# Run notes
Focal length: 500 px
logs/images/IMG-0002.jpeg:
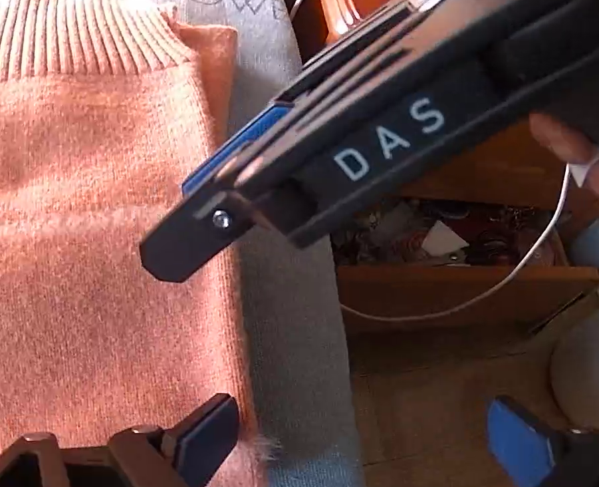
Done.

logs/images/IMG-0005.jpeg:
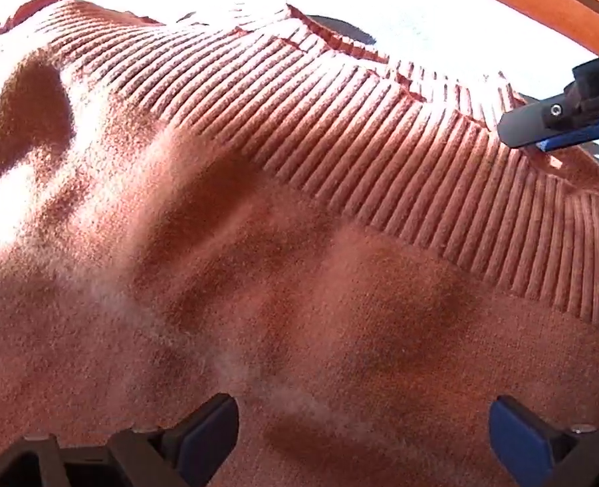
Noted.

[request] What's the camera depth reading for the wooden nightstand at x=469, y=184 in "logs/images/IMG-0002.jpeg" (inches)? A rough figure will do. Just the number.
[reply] 21
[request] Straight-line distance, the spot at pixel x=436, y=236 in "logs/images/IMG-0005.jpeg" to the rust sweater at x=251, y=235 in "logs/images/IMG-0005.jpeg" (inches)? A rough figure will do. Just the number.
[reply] 3
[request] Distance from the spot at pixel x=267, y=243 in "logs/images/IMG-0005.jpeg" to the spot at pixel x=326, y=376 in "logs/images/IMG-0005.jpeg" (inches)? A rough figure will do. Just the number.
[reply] 2
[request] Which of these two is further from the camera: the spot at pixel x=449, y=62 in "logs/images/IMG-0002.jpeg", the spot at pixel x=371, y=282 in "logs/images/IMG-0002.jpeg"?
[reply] spot at pixel x=371, y=282 in "logs/images/IMG-0002.jpeg"
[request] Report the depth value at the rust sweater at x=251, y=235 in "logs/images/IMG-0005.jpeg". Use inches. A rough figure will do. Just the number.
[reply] 8
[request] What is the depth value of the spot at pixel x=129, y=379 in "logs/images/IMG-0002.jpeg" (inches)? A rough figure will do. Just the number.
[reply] 7
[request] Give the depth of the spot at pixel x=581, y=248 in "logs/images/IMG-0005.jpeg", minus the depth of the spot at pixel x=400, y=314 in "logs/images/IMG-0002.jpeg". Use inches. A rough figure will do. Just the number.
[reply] -13
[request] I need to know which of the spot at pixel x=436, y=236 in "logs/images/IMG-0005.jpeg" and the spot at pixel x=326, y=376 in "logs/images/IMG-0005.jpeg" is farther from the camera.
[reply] spot at pixel x=436, y=236 in "logs/images/IMG-0005.jpeg"
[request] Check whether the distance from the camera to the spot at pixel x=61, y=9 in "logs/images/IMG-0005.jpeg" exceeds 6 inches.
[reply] Yes.
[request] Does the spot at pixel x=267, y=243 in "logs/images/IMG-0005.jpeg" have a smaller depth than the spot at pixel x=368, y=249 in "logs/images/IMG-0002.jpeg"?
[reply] Yes.
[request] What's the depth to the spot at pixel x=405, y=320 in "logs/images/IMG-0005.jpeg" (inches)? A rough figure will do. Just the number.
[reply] 7
